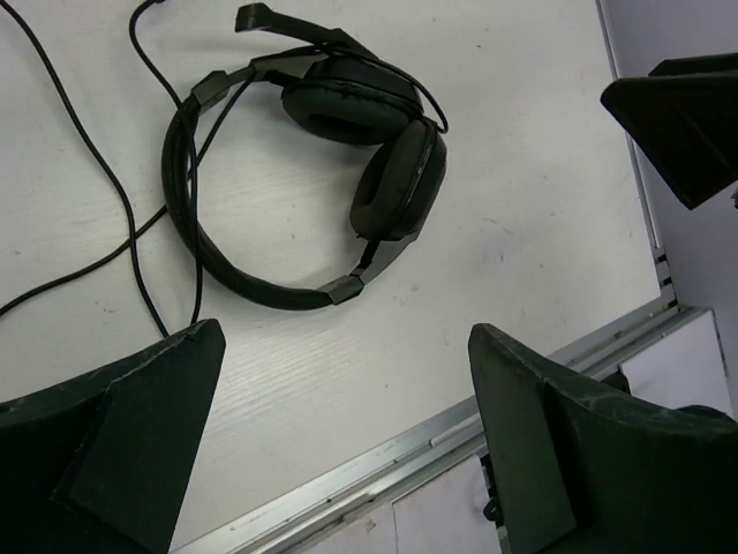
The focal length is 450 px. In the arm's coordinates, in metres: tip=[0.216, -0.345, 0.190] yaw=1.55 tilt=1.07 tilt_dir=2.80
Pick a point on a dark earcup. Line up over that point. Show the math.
Dark earcup: pixel (404, 176)
Going straight down, the gripper lands at: (225, 329)
Offset right in the image ~ 0.091 m
Offset up in the image ~ 0.096 m
Image right, in the arm's axes = (cos(yaw), sin(yaw)) = (cos(1.55), sin(1.55)) = (0.021, 1.000)
Image up, in the arm's axes = (-sin(yaw), cos(yaw)) = (-1.000, 0.021)
Move = offset right * image right + offset up * image up = 0.091 * (0.021, 1.000) + 0.096 * (-1.000, 0.021) = (-0.094, 0.093) m
New position = tip + move = (0.216, -0.345) + (-0.094, 0.093) = (0.122, -0.252) m
Distance to move = sqrt((-0.094)**2 + 0.093**2) = 0.132 m
Lined up already (within 0.02 m)? 0.132 >= 0.02, so no
